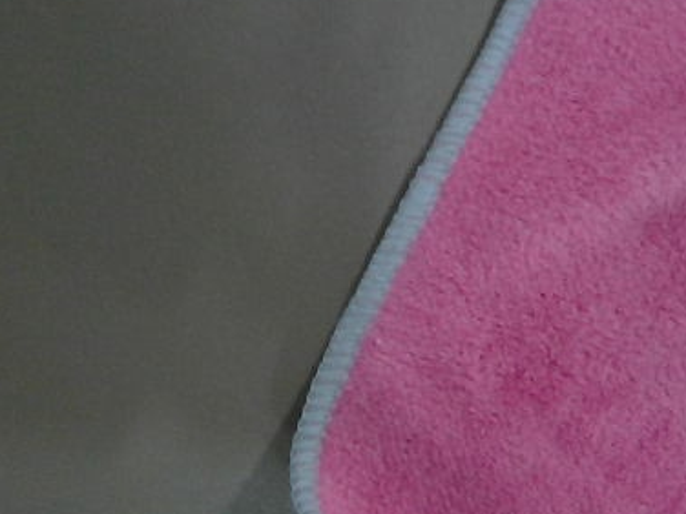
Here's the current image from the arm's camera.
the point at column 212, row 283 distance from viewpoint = 17.6 centimeters.
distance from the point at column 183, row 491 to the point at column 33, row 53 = 9.1 centimeters.
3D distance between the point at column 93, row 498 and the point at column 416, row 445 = 6.7 centimeters.
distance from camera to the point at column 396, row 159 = 18.1 centimeters.
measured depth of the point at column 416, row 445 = 19.1 centimeters.
